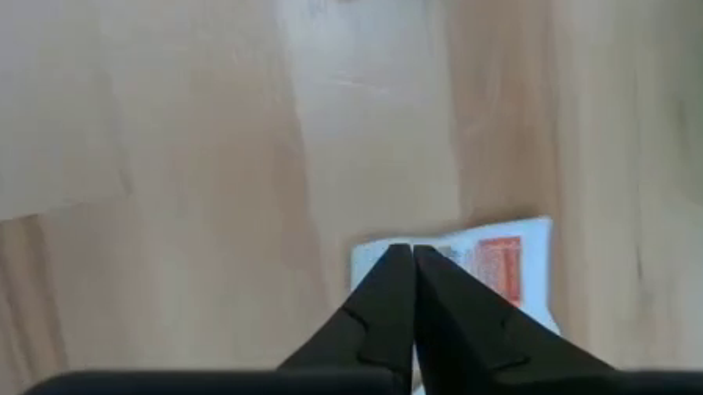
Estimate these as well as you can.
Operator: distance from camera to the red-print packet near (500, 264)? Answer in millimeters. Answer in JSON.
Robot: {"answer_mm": 162}
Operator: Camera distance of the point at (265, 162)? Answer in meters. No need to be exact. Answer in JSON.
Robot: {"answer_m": 0.14}
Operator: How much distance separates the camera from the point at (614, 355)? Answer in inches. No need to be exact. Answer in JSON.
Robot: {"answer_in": 7}
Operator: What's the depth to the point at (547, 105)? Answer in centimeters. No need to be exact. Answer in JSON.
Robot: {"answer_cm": 16}
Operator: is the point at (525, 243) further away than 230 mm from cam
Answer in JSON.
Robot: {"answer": false}
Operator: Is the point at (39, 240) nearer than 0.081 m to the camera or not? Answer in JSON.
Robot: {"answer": false}
